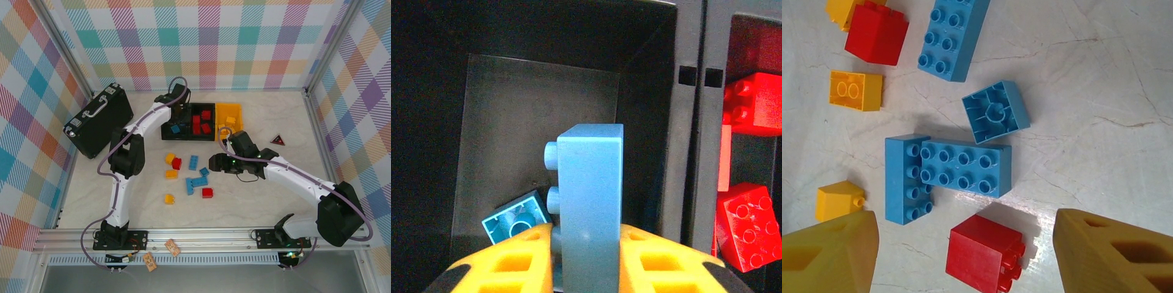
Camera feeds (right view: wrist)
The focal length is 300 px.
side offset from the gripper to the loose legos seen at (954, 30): Left: 6mm
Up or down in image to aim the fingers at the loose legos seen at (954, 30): Up
